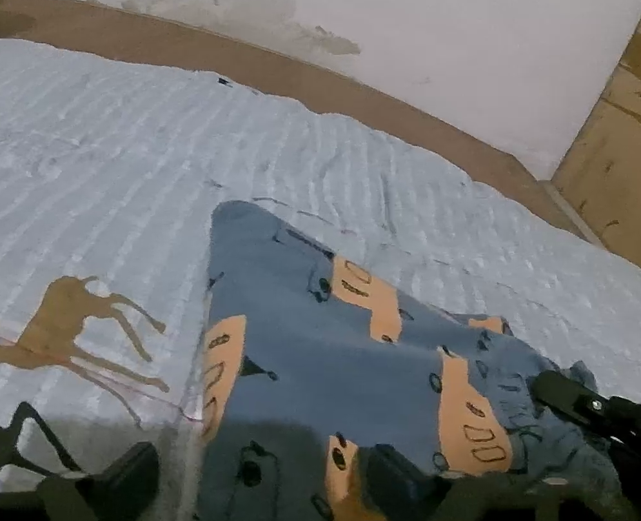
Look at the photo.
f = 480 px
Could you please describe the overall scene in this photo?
A blue-grey cloth printed with orange shapes and dark doodles lies on a white, ridged sheet that has brown and black animal figures on it. Dark gripper parts show along the bottom and right edges, with one near the edge of the cloth. Behind the sheet are a brown border, a white wall with a worn patch, and a brown wood-like surface at the right.

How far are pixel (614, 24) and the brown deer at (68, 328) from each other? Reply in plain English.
~162.7 cm

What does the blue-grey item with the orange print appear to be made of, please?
Soft fabric

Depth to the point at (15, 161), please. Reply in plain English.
I'd estimate 27.3 cm.

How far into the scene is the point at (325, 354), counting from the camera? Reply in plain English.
18.9 cm, roughly.

